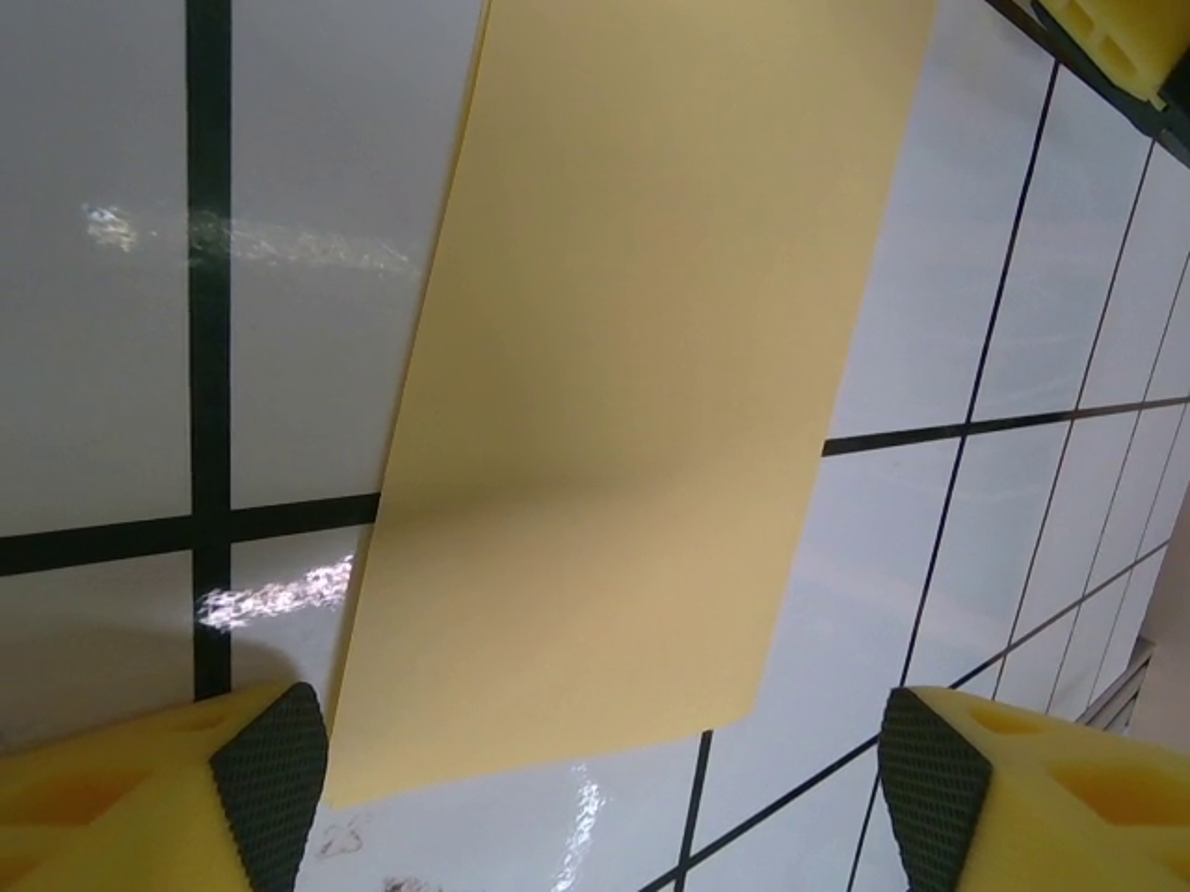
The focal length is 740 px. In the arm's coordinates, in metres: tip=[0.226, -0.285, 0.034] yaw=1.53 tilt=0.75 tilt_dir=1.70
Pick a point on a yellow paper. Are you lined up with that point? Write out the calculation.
Yellow paper: at (675, 168)
Spot straight below the gripper: (486, 633)
Gap right in the image ≈ 0.038 m
Gap up in the image ≈ 0.067 m
Image right, in the arm's axes = (cos(yaw), sin(yaw)) = (cos(1.53), sin(1.53)) = (0.041, 0.999)
Image up, in the arm's axes = (-sin(yaw), cos(yaw)) = (-0.999, 0.041)
Move = gap right * image right + gap up * image up = 0.038 * (0.041, 0.999) + 0.067 * (-0.999, 0.041) = (-0.065, 0.041) m
Goal = tip + move = (0.226, -0.285) + (-0.065, 0.041) = (0.161, -0.244) m
Distance to move = sqrt((-0.065)^2 + 0.041^2) = 0.077 m
Lined up (within 0.02 m)? 0.077 >= 0.02, so no
